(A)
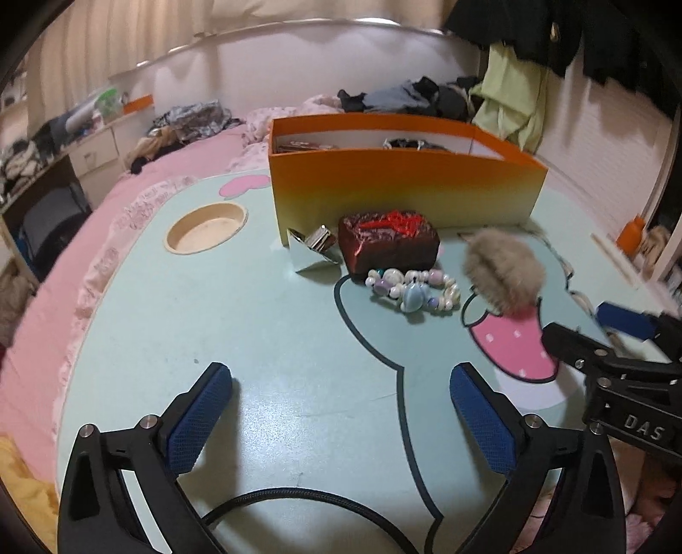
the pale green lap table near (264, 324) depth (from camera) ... 13.5 centimeters
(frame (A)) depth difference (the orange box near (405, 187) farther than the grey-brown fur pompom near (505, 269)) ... 3.2 centimeters
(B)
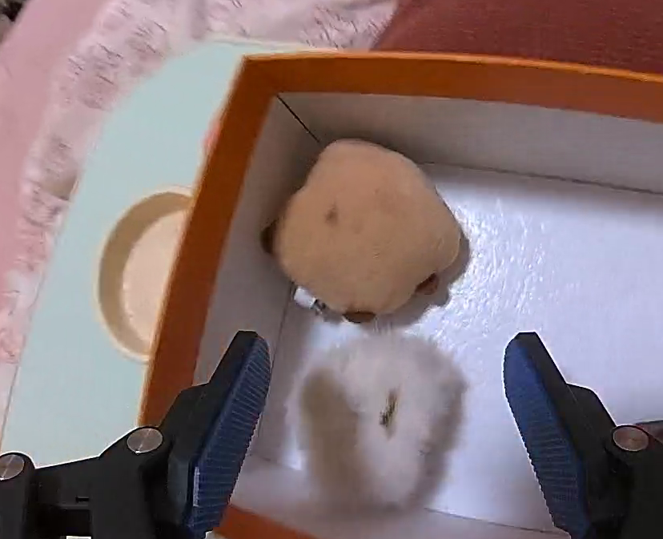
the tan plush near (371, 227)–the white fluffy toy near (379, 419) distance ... 6.7 centimeters
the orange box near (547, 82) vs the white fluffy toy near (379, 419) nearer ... the orange box
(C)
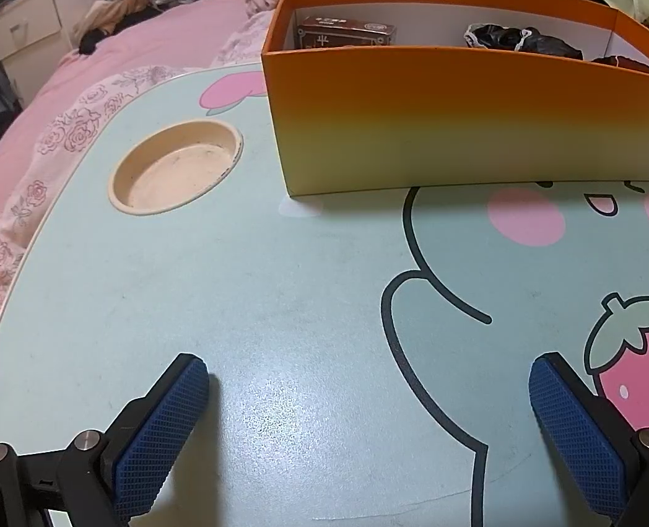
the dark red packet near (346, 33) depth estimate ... 17.8 centimeters
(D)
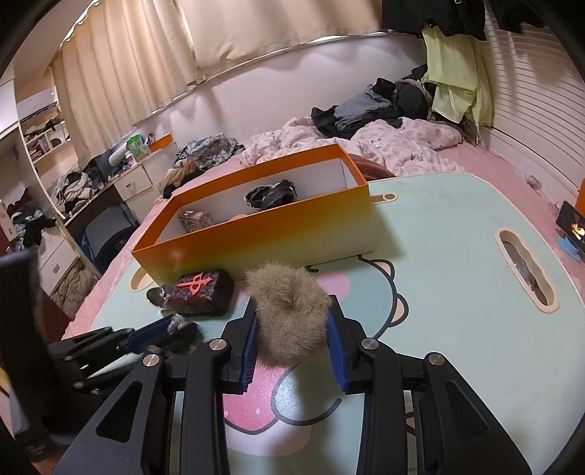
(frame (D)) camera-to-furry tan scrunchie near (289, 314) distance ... 9.8 centimeters
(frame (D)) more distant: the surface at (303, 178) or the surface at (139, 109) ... the surface at (139, 109)
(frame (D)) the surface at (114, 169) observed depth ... 140.8 centimeters
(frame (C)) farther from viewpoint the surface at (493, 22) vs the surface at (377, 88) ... the surface at (493, 22)
